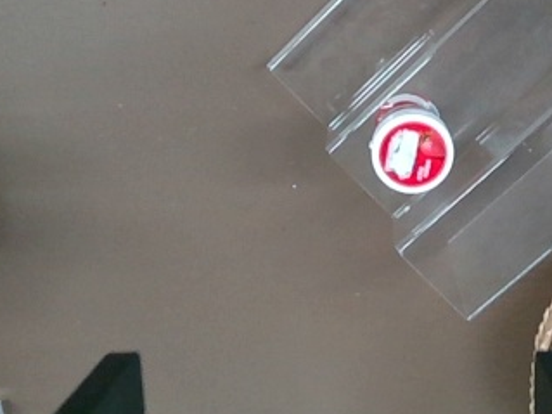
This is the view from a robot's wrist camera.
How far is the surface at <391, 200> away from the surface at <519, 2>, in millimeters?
approx. 200 mm
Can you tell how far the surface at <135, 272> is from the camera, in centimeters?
approx. 68.1 cm
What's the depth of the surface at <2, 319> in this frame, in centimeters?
approx. 72.0 cm
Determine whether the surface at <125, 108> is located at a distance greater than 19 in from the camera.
yes
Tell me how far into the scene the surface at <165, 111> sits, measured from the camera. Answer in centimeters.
approx. 62.3 cm
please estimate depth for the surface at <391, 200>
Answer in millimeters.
approx. 553 mm
